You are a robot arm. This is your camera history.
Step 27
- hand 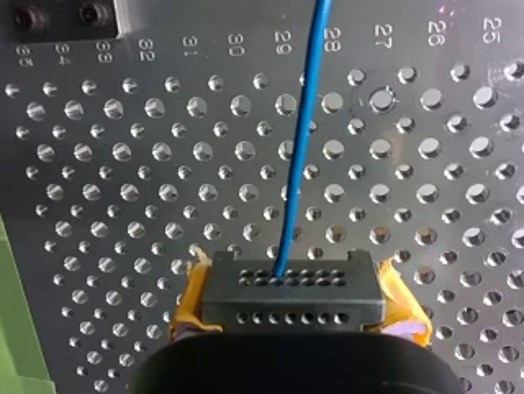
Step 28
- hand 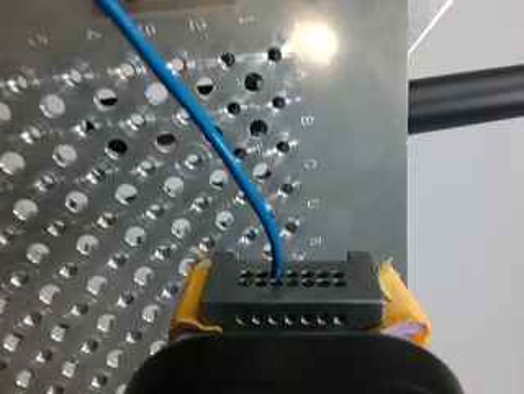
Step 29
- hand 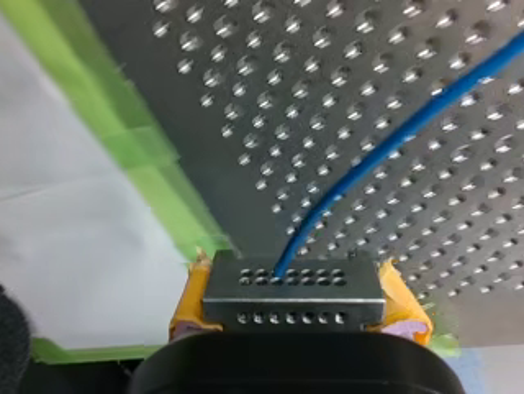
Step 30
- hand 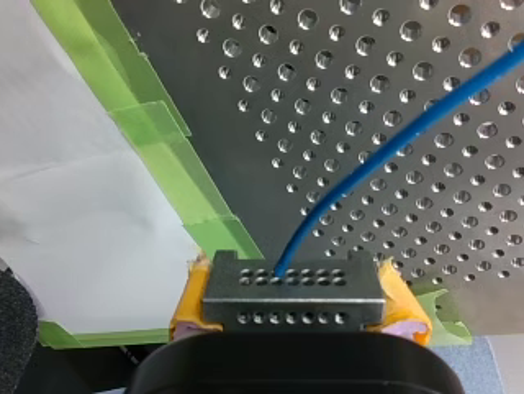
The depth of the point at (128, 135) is 29.7 cm.
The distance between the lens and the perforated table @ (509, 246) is 28.3 cm.
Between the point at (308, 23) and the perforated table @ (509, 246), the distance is 17.5 cm.
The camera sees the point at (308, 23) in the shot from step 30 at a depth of 22.1 cm.
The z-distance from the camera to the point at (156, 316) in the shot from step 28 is 23.6 cm.
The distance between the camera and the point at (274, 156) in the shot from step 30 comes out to 28.0 cm.
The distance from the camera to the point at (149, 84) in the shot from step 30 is 26.6 cm.
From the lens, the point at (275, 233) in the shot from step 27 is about 23.4 cm away.
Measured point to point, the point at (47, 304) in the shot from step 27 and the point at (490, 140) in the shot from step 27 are 24.2 cm apart.
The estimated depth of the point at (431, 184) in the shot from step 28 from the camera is 43.3 cm.
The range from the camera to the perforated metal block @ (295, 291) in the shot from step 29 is 10.9 cm.
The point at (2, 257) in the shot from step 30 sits 48.3 cm from the camera.
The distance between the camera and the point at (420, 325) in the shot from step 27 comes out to 11.2 cm.
